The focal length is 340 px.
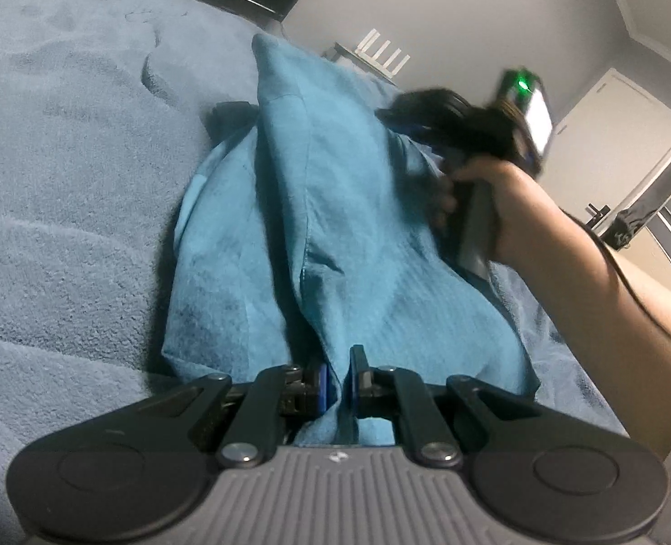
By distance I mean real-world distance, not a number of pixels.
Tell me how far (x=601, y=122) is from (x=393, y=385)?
118.05 inches

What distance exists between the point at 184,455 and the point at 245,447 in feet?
0.044

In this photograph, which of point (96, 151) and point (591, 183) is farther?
point (591, 183)

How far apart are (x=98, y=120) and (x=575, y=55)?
290.1cm

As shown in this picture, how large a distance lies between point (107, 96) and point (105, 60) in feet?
0.232

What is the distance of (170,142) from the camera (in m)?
0.217

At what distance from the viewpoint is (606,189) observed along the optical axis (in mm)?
1765

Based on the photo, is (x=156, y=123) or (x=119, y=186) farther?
(x=156, y=123)

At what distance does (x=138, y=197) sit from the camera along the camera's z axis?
0.175 meters

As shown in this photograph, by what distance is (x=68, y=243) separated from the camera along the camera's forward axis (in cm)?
12.4

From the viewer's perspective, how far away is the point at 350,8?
1324 mm

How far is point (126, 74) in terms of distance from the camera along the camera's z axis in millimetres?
210

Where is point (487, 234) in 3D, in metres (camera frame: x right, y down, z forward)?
(0.126, -0.031, 0.259)

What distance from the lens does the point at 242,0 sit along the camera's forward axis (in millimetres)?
1103

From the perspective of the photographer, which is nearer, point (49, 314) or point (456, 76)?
point (49, 314)

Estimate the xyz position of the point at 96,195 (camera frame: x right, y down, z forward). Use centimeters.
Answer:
(-13.6, -4.3, 15.2)

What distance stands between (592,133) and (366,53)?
6.269 feet

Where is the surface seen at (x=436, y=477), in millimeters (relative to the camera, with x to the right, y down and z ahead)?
(19, 39, 54)

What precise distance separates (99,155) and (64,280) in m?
0.097

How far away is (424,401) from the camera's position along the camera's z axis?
81 mm

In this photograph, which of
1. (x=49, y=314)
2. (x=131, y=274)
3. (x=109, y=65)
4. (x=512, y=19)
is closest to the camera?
(x=49, y=314)

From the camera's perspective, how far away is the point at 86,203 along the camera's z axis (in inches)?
5.67

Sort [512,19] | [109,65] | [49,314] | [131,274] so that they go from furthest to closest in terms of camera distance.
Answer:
[512,19] → [109,65] → [131,274] → [49,314]
